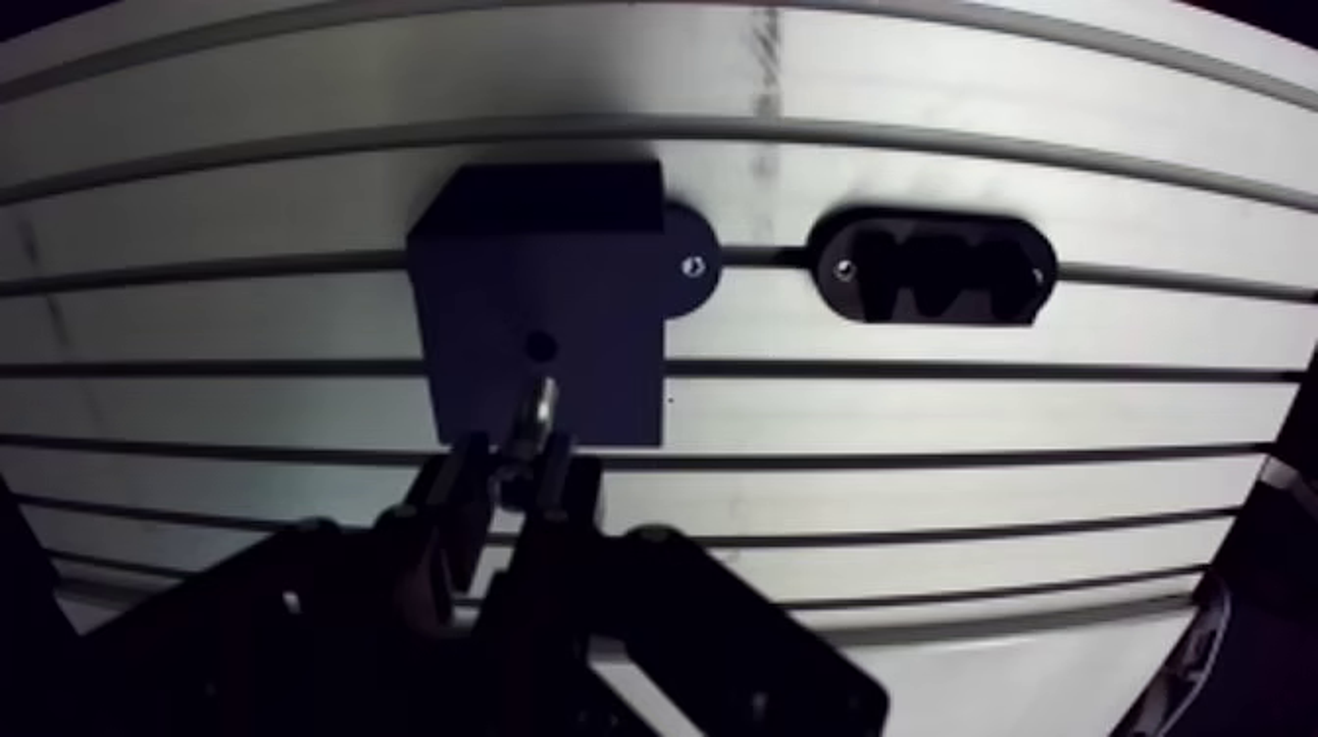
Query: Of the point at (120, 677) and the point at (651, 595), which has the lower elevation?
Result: Of the point at (120, 677) and the point at (651, 595), the point at (651, 595) is lower.
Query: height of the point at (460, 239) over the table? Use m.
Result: The point at (460, 239) is 0.069 m above the table.
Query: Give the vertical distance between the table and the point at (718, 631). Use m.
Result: Measured up from the table, the point at (718, 631) is at 0.194 m.
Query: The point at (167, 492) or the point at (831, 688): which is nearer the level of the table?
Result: Of the point at (167, 492) and the point at (831, 688), the point at (167, 492) is lower.
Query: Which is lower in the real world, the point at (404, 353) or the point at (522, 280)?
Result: Of the point at (404, 353) and the point at (522, 280), the point at (404, 353) is lower.
